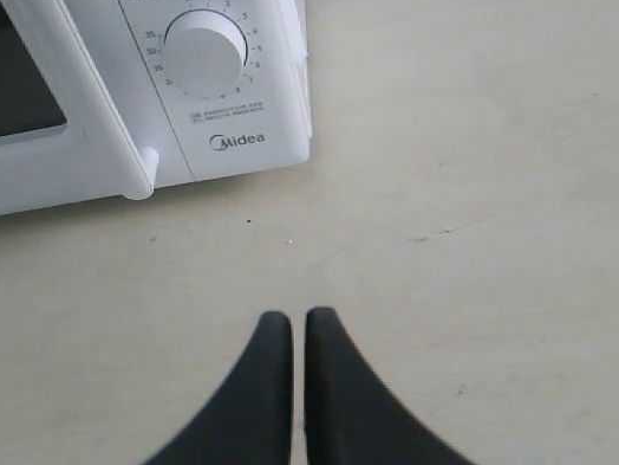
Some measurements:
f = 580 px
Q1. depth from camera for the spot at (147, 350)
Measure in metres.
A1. 0.328 m.

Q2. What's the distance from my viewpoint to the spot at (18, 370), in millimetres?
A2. Somewhere near 336 mm.

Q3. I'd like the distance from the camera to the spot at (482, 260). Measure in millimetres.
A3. 326 mm, roughly.

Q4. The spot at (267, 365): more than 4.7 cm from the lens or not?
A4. Yes

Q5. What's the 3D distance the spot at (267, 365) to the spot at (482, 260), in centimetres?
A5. My estimate is 25.5 cm.

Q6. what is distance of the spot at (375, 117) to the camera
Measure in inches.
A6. Somewhere near 17.3 in.

